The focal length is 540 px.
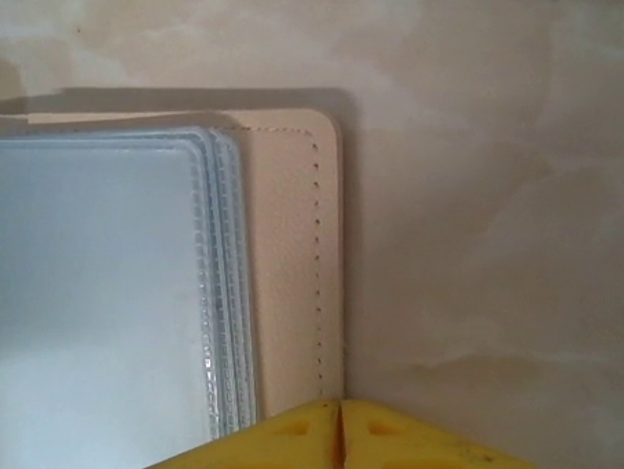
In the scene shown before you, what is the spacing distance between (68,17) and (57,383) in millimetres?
70

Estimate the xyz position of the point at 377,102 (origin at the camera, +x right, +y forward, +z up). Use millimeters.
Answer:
(10, 83, 21)

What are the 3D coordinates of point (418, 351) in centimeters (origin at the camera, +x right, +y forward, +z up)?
(1.7, 8.8, -1.9)

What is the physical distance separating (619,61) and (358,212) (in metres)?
0.043

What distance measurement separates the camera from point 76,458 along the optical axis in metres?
0.110

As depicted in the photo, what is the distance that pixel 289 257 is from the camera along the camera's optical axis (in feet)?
0.294

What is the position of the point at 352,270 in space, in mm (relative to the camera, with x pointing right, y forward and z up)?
(7, 89, -6)

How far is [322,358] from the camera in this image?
9.1 cm

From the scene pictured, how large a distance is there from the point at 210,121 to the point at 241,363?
0.042 metres

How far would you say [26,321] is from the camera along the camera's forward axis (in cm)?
10.7

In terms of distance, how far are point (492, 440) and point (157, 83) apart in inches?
3.28

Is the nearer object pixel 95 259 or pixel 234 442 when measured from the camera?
pixel 234 442

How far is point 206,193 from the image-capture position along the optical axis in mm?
89

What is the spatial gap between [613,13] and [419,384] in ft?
0.204

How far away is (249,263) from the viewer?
3.59 inches

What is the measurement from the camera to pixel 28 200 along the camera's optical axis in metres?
0.101

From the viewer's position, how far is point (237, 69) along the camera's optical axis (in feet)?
0.298

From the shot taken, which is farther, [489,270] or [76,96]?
[76,96]

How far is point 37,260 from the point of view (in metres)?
0.103
